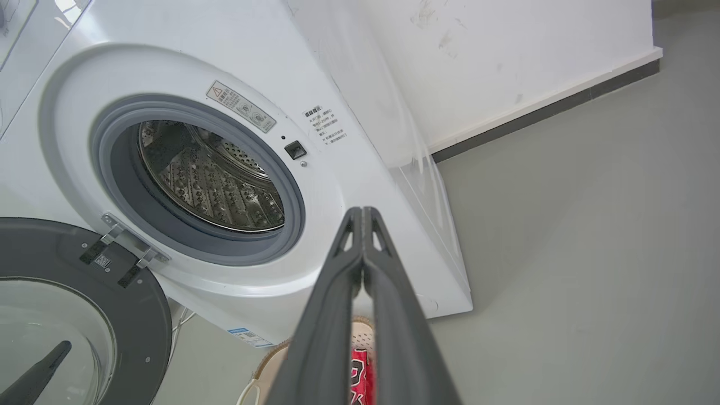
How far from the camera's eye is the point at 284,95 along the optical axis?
0.301 meters

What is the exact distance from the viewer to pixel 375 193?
376mm

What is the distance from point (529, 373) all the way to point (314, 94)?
0.551 m

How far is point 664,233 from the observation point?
0.482 m

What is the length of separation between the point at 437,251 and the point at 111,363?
2.015 feet

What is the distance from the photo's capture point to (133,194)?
480 mm

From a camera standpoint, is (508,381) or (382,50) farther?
(382,50)

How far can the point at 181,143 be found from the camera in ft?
2.302

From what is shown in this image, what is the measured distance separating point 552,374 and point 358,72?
0.568 metres

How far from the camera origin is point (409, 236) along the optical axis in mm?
425

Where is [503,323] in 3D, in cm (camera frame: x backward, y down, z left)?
(-52.7, 24.3, -28.3)

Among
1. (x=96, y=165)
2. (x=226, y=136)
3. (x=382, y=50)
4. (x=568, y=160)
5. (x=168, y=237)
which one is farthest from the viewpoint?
(x=382, y=50)

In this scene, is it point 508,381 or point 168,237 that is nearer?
point 508,381

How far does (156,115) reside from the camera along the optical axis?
1.148 ft

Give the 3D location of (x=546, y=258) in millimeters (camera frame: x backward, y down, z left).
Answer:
(-571, 126, -396)

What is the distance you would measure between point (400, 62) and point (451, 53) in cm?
14.7

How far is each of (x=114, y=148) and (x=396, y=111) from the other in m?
0.491

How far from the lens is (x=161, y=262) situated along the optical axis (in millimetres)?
562

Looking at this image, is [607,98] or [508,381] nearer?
[508,381]

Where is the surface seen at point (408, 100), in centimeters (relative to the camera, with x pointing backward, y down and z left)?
(-89.6, -31.8, -16.5)

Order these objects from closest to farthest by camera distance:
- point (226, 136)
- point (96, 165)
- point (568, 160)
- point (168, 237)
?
point (226, 136) < point (96, 165) < point (168, 237) < point (568, 160)

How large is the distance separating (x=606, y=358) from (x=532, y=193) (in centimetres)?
40.3

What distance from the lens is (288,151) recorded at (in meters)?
0.366
